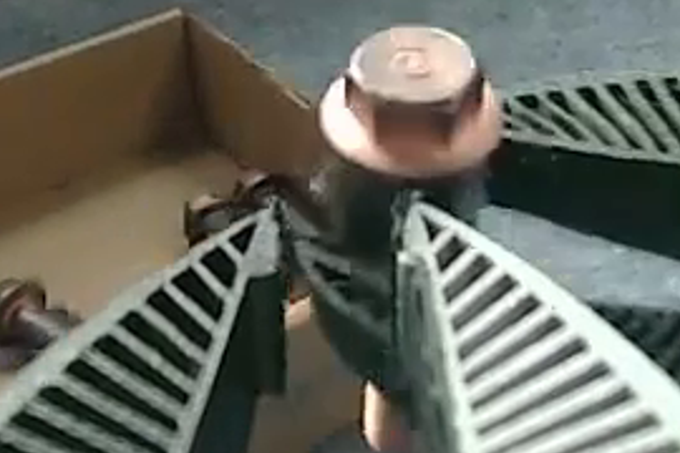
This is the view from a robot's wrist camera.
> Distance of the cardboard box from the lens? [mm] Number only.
386
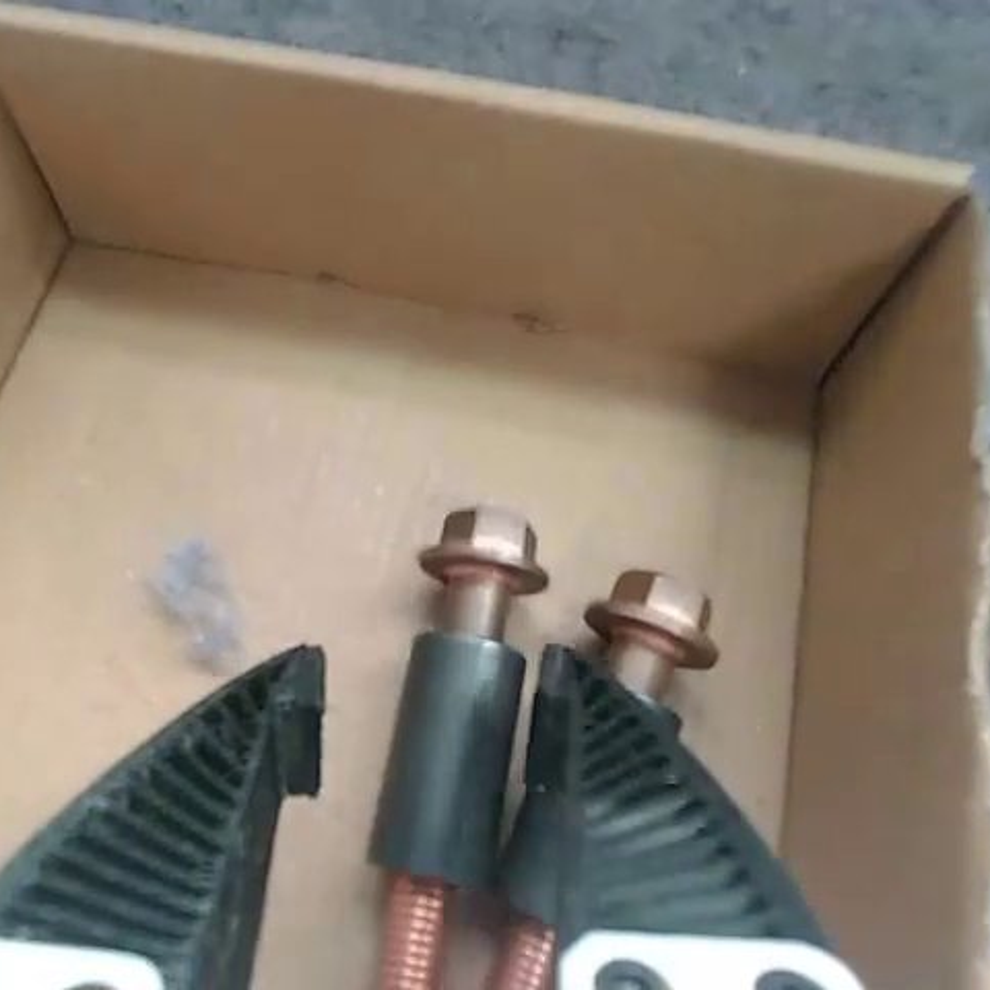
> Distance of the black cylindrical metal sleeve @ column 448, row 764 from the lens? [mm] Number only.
131
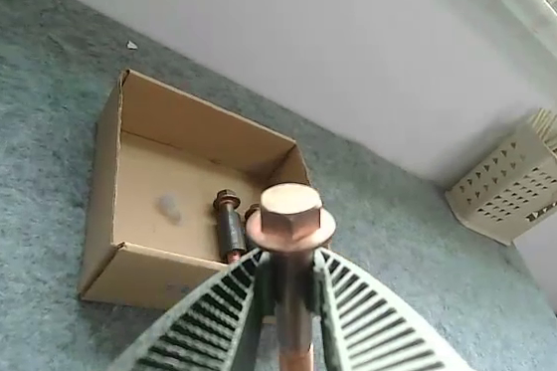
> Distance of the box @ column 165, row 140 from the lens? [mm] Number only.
352
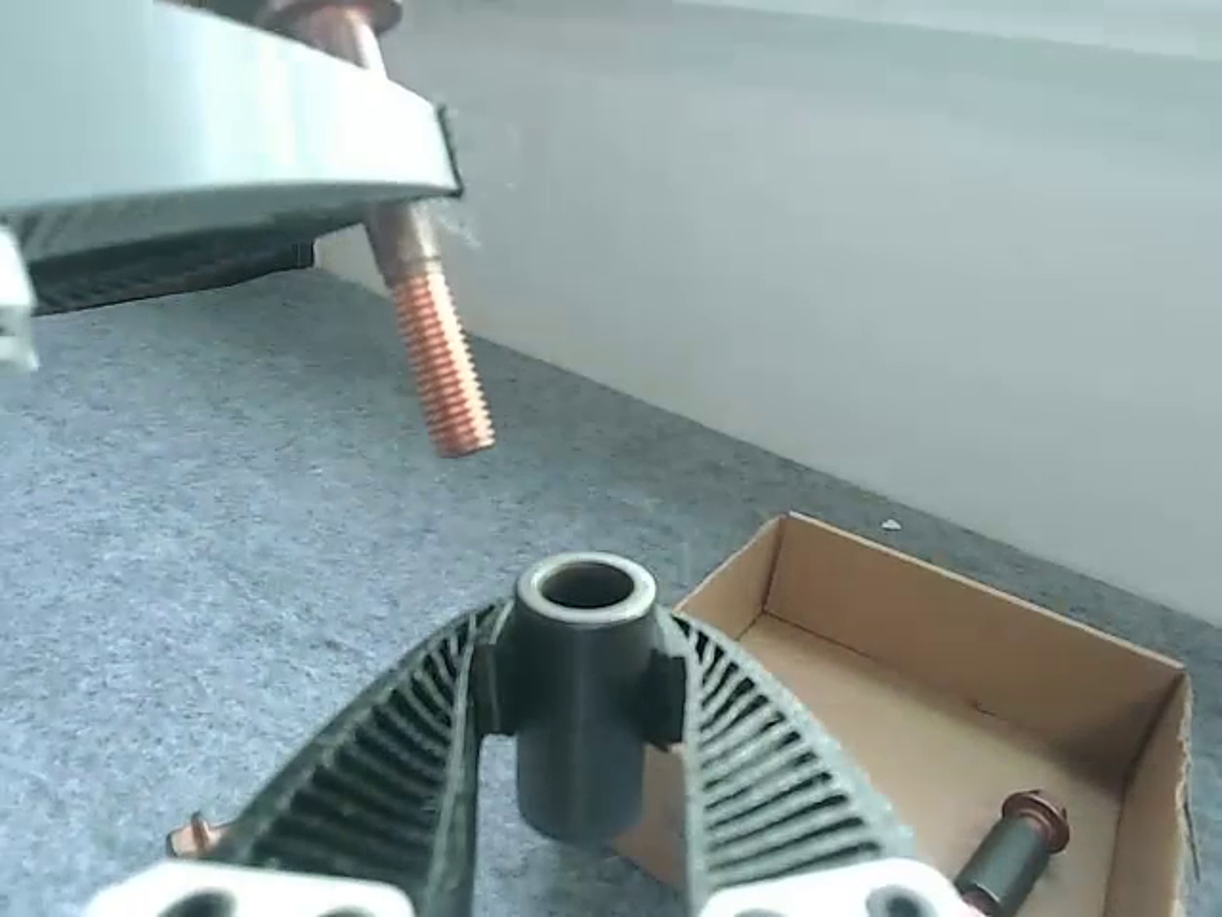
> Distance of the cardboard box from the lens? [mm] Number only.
340
